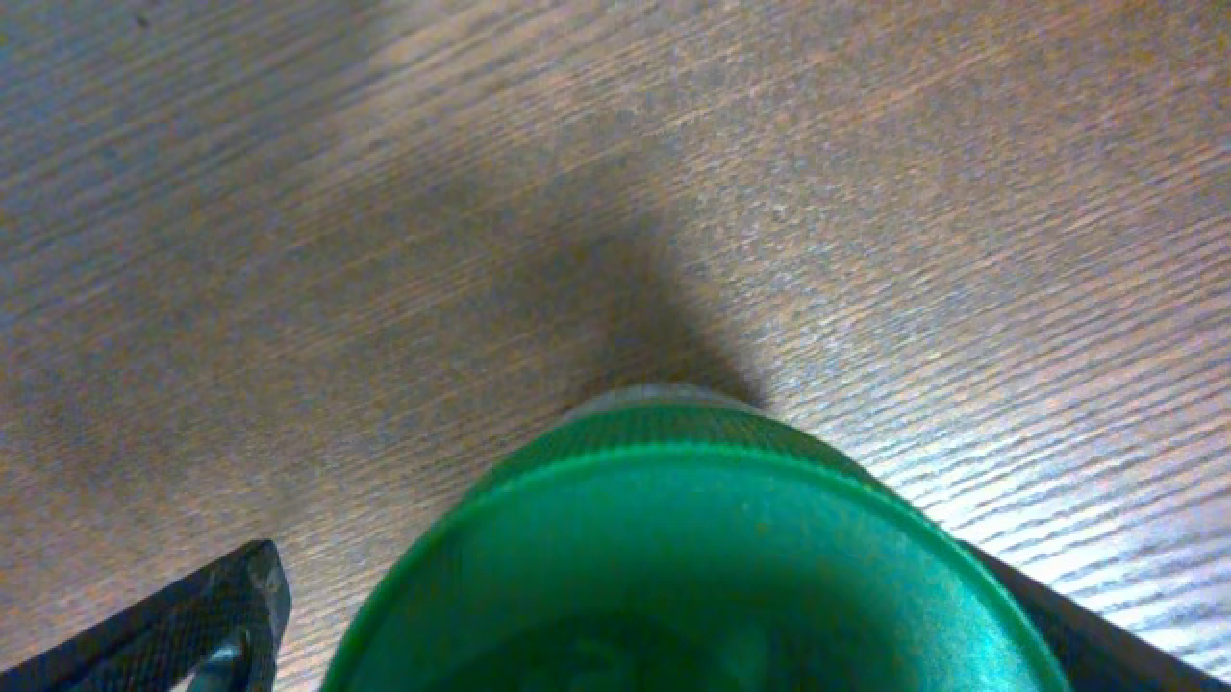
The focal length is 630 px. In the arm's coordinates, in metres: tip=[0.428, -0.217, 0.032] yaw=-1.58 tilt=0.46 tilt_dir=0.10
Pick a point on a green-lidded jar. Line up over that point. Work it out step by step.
Green-lidded jar: pixel (678, 554)
Where the gripper would land: (619, 511)
Offset right in the picture: about 0.008 m
Offset up in the picture: about 0.017 m, after correcting for the viewing angle (in raw pixels, the point is below the landing spot)
Picture right, in the arm's axes = (cos(yaw), sin(yaw)) = (cos(-1.58), sin(-1.58)) = (-0.009, -1.000)
Picture up, in the arm's axes = (-sin(yaw), cos(yaw)) = (1.000, -0.009)
Move = offset right * picture right + offset up * picture up = 0.008 * (-0.009, -1.000) + 0.017 * (1.000, -0.009) = (0.017, -0.008) m
Target = tip + move = (0.428, -0.217) + (0.017, -0.008) = (0.445, -0.225) m
Length of the move = sqrt(0.017^2 + (-0.008)^2) = 0.019 m
Lined up already (within 0.02 m)? 0.019 < 0.02, so yes
